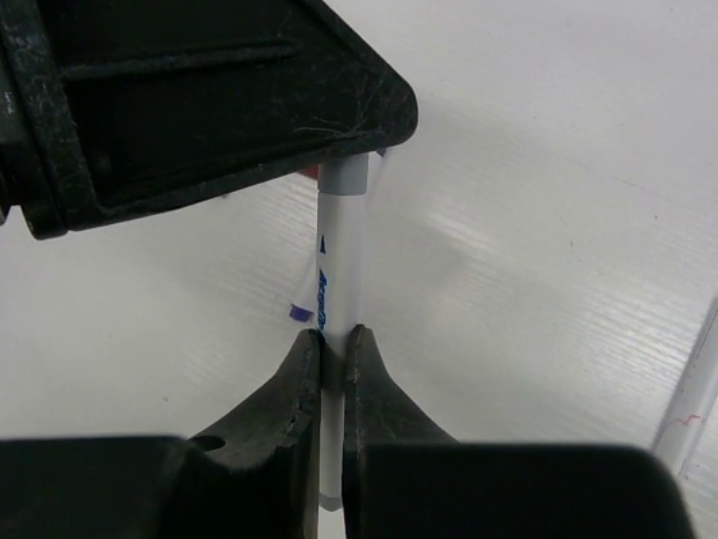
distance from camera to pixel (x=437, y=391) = 25.0 cm.
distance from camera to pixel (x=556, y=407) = 23.7 cm.
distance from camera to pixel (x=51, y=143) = 7.6 cm.
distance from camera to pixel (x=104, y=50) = 8.7 cm.
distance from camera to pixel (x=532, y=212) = 25.0 cm.
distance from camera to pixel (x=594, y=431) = 23.2 cm.
